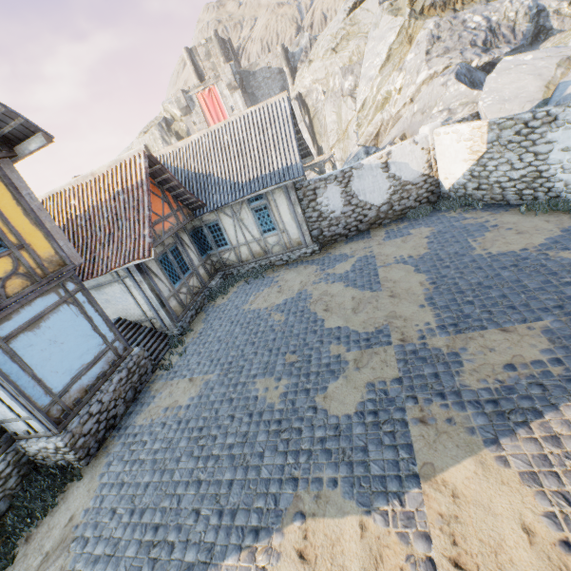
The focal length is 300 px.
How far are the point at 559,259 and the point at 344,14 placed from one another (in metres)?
42.0

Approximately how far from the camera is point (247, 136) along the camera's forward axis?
43.5 feet

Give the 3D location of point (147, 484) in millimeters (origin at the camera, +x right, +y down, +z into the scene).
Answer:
(-2873, 4144, 6213)

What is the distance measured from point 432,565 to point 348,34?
45226mm

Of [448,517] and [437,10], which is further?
[437,10]

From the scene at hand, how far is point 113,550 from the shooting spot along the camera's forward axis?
524cm

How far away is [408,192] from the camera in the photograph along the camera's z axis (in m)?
13.5

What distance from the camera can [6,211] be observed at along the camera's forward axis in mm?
7342

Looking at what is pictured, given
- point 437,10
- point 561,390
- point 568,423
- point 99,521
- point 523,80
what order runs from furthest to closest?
point 437,10, point 523,80, point 99,521, point 561,390, point 568,423

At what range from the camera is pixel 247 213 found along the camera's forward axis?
535 inches

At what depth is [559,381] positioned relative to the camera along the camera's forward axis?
16.7 feet

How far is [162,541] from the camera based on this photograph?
5084 millimetres

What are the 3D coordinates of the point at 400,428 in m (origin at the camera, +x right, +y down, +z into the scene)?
(2.04, 2.53, 5.35)

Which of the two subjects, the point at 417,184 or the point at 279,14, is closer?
the point at 417,184

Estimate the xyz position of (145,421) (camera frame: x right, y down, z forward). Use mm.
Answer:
(-3721, 3624, 7977)

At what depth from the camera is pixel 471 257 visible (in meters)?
9.15

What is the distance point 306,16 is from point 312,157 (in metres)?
72.5

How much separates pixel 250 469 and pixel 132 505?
253cm

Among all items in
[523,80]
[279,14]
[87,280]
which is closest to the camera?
[87,280]

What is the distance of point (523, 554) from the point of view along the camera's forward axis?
11.5ft

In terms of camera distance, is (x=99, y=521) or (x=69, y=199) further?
(x=69, y=199)

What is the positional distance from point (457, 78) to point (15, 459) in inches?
943

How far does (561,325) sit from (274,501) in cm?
638
